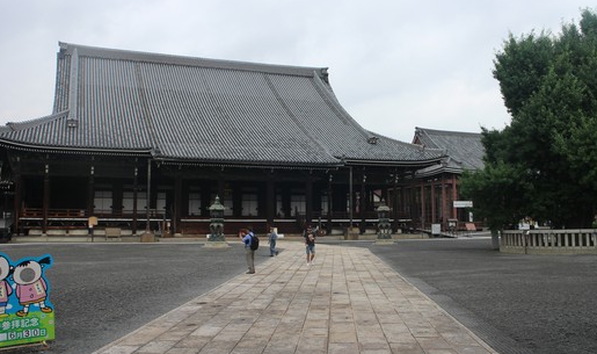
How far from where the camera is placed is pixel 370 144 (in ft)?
121

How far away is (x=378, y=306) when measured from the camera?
27.3 ft

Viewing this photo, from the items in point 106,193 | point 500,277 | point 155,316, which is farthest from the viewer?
point 106,193

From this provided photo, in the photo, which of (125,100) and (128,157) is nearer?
(128,157)

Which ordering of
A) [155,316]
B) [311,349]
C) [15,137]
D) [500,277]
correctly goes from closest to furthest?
[311,349]
[155,316]
[500,277]
[15,137]

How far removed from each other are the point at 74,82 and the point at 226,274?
27247mm

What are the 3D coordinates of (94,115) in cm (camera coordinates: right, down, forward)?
(-1341, -404, 3247)

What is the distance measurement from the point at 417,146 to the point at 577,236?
17.2m

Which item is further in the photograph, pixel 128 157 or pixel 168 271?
pixel 128 157

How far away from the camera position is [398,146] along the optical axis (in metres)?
37.1

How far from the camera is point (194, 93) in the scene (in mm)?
38825

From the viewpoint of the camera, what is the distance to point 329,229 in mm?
34820

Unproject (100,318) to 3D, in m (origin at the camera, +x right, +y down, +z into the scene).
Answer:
(-2.97, 2.12, 7.39)

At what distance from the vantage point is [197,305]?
823 centimetres

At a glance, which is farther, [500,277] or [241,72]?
[241,72]

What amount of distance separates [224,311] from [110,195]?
26881 mm

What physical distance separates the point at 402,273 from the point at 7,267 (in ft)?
33.7

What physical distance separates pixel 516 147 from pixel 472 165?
100 ft

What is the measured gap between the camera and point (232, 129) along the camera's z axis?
35388 mm

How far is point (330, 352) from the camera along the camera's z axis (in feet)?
17.8

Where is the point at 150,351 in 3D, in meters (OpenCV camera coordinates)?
(-1.63, 1.91, 5.41)

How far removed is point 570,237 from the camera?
1979 cm

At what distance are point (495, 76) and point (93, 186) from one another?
22.9 m
